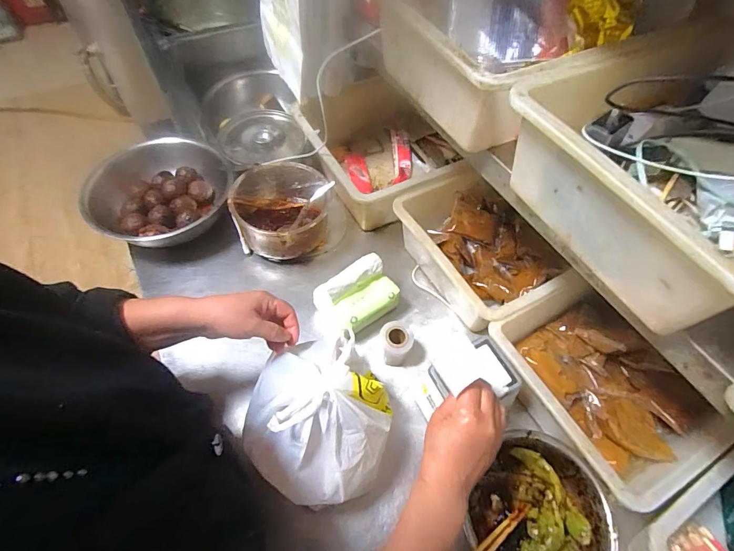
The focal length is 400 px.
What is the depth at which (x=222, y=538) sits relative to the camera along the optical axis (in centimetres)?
43.3

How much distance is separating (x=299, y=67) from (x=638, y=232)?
635 millimetres

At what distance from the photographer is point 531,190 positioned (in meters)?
0.442

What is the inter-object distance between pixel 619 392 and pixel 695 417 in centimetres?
9.3

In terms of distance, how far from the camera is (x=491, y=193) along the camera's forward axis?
30.20 inches

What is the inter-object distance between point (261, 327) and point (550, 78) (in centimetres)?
40.7

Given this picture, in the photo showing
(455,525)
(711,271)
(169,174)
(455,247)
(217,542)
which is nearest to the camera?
(711,271)

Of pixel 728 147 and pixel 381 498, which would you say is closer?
pixel 728 147

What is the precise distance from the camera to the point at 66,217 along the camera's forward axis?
2.007 meters

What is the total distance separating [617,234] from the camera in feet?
1.179

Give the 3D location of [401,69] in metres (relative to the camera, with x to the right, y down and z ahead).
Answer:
(0.047, -0.281, 0.547)

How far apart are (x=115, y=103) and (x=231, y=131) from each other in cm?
199.1

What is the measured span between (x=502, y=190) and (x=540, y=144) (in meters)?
0.125

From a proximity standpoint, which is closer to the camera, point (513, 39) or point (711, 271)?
point (711, 271)

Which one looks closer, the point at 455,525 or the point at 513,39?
the point at 455,525

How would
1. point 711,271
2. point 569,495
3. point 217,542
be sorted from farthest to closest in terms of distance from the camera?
point 569,495, point 217,542, point 711,271

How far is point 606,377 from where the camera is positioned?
612 mm

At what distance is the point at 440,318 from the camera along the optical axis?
0.697 metres

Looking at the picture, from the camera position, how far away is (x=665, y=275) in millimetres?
325

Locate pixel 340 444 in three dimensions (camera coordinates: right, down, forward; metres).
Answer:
(-0.031, 0.197, 0.468)

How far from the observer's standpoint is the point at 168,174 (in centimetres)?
82.0

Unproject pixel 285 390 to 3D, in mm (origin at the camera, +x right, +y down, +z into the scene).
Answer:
(-99, 140, 486)

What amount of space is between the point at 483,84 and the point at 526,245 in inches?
16.34
